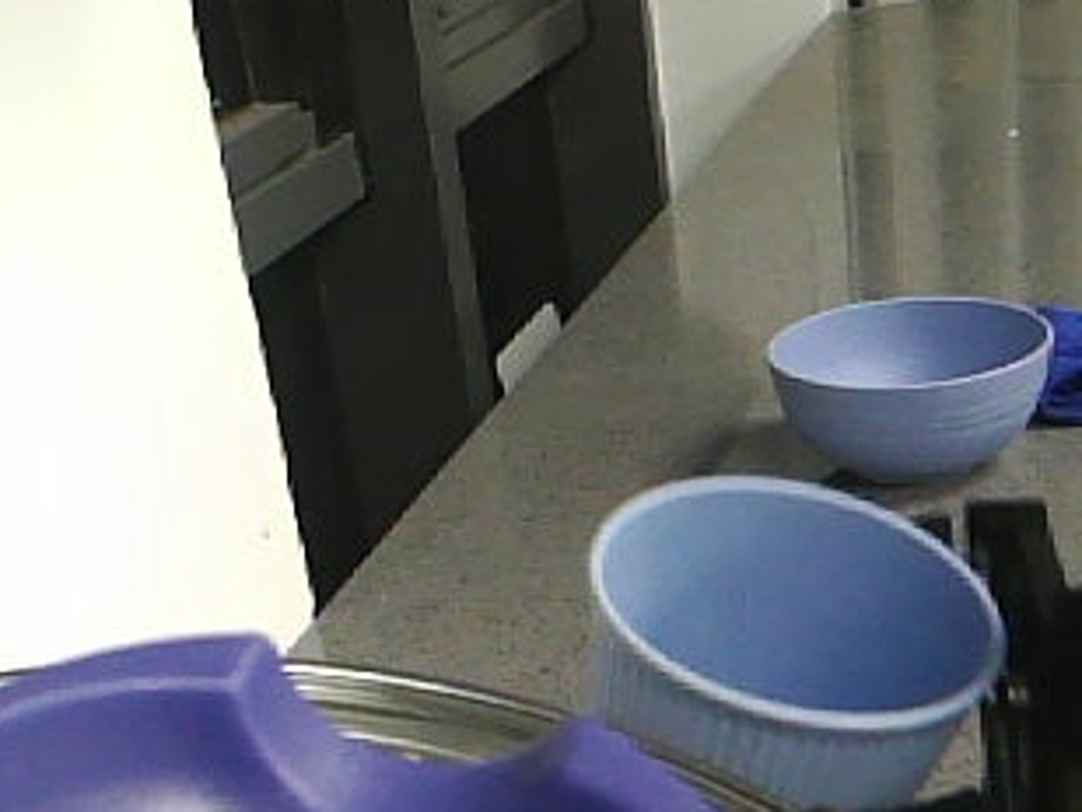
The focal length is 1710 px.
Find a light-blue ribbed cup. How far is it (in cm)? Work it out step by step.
Position in the image: (793, 638)
Edge pixels: (593, 550), (965, 714)
Size in the image = √((965 - 593)² + (714 - 550)²) = 407 px
Actual size ≈ 9.0 cm
Distance = focal length · actual size / size in the image = 1710 · 9.0 / 407 = 37.8 cm
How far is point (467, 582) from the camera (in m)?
0.880
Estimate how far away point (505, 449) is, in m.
1.040
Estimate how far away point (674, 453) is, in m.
0.986
